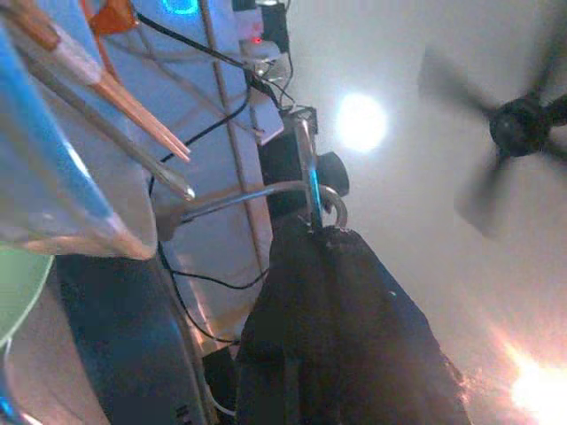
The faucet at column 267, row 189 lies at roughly 0.588 m from the camera.
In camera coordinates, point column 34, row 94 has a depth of 0.067 m.
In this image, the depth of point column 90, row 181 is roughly 0.071 m.
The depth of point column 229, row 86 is 0.527 m.
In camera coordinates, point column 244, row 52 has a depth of 0.505 m.
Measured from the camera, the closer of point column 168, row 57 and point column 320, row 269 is point column 320, row 269.
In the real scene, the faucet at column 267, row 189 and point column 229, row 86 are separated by 0.169 m, point to point.
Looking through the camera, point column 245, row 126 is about 0.563 m away.
